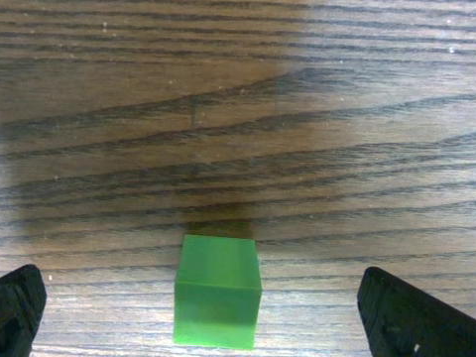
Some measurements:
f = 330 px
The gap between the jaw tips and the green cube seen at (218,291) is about 0.3 in.
